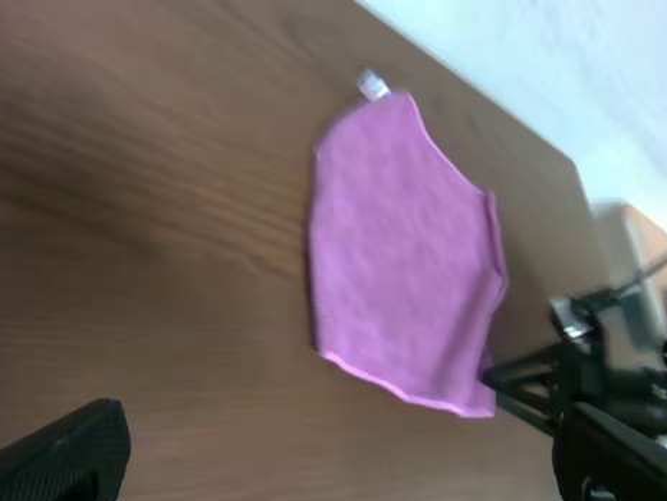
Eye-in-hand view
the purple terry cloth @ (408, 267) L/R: Right.
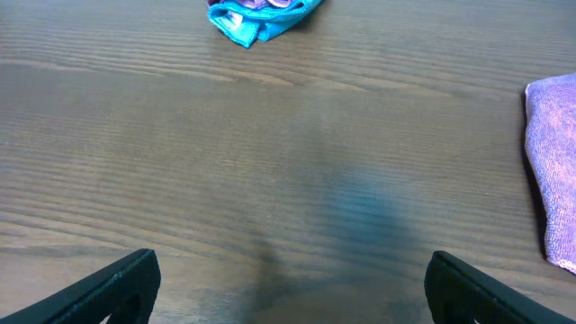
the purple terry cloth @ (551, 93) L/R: Right.
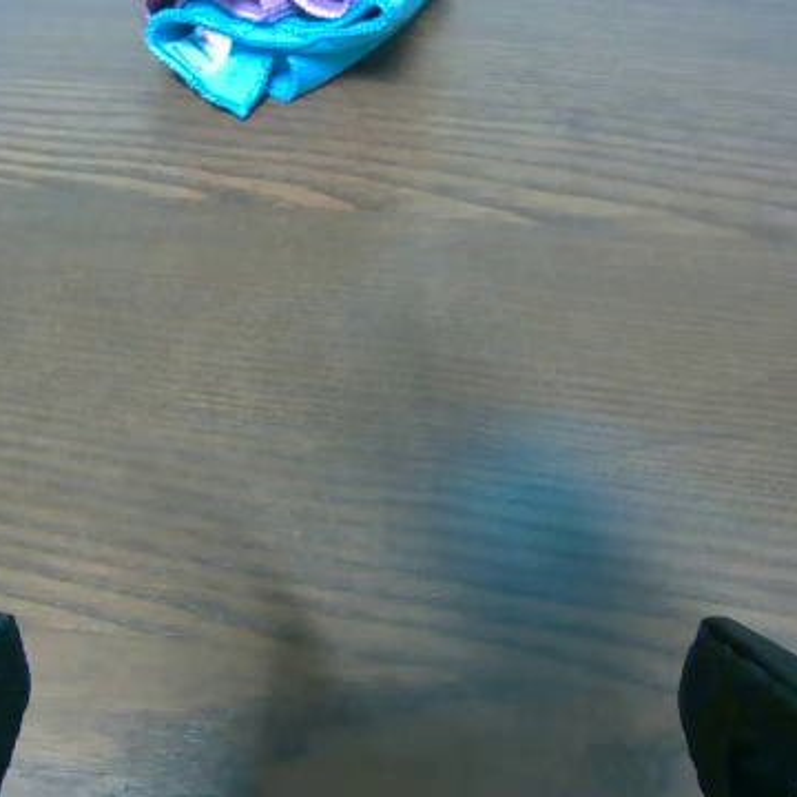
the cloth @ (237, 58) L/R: Left.
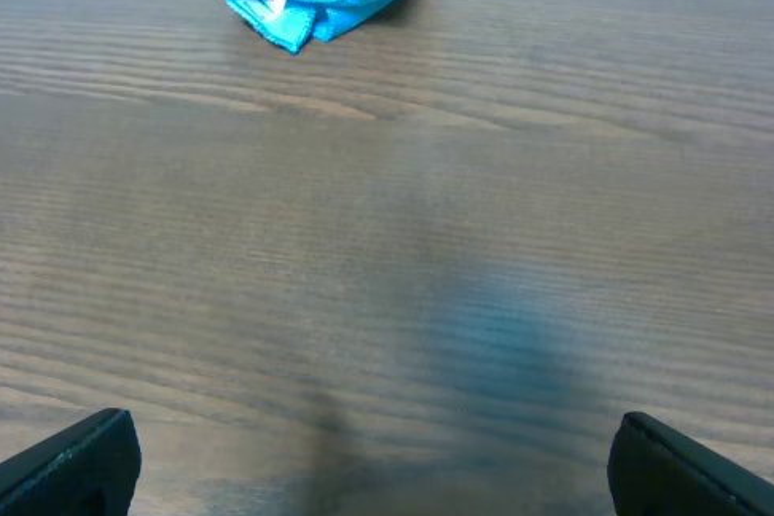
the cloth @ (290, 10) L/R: Left.
